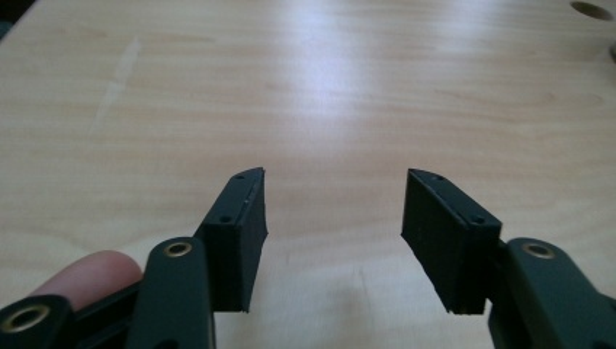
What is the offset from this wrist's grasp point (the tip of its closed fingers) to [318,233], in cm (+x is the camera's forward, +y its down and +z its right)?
(2.7, 1.9, -0.5)

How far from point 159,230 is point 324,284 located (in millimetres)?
72

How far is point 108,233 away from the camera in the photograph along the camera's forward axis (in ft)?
0.42

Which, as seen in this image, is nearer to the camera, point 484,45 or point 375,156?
point 375,156

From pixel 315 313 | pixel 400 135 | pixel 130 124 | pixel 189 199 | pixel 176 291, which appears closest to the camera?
pixel 176 291

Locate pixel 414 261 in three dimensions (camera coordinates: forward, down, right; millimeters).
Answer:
(138, 38, 47)

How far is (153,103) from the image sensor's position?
17.7cm

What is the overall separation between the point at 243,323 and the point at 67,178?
0.337 ft

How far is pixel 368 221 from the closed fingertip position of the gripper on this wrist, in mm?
41

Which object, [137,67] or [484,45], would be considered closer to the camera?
[137,67]

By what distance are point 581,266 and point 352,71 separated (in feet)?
0.56

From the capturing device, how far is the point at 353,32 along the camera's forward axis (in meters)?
0.26

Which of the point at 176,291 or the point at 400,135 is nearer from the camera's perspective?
the point at 176,291

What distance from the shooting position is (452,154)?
7.21 inches

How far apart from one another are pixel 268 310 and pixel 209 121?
0.347ft

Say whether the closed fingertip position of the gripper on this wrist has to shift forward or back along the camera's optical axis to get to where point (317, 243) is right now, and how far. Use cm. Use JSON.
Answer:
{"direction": "forward", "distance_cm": 2.3}

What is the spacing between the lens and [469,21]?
305mm

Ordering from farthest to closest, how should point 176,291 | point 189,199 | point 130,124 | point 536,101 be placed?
point 536,101
point 130,124
point 189,199
point 176,291

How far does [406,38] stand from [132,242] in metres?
0.25

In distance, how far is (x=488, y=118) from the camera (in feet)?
0.69

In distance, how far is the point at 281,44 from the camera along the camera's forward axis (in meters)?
0.23

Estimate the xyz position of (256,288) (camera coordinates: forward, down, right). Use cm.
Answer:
(12.2, 4.4, -2.0)

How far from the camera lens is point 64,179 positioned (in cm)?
14.0

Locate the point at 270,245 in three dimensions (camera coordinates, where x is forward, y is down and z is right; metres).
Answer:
(0.134, 0.030, -0.016)

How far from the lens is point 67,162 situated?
145 millimetres

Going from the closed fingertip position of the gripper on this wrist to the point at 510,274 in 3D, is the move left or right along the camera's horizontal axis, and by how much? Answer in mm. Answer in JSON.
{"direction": "right", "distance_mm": 32}

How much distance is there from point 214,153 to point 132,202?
44 millimetres
